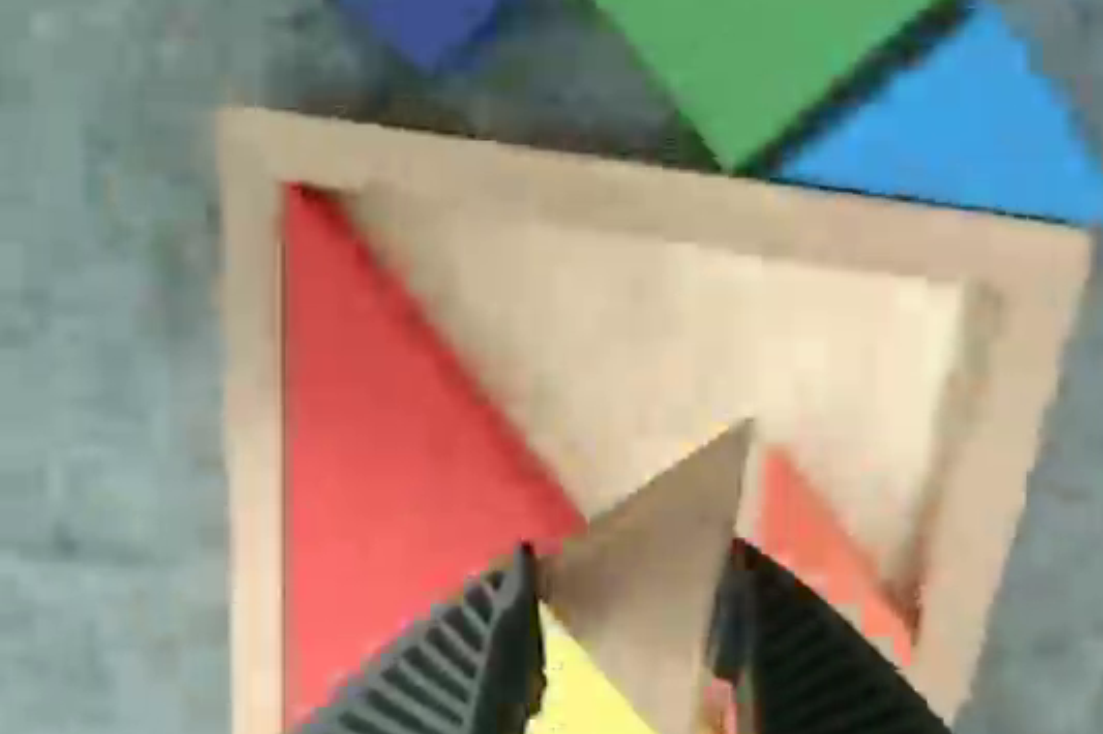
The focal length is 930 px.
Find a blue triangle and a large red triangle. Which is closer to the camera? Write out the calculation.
Blue triangle: at (955, 129), depth ~ 12.0 cm
Large red triangle: at (396, 472), depth ~ 14.6 cm
Comparison: 12.0 < 14.6
Closer to the camera: blue triangle
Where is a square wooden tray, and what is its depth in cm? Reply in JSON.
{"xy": [247, 391], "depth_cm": 14.6}
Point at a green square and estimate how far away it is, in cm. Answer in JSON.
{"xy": [754, 36], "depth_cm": 11.9}
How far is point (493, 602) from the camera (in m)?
0.116
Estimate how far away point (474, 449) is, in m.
0.143
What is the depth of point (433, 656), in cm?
10.5
